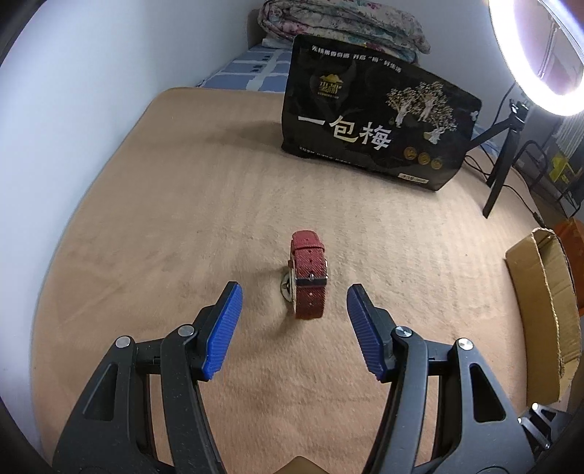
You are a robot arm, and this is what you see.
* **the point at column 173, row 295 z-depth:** 15.9 cm
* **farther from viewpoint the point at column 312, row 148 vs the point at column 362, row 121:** The point at column 312, row 148
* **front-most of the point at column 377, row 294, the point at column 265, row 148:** The point at column 377, row 294
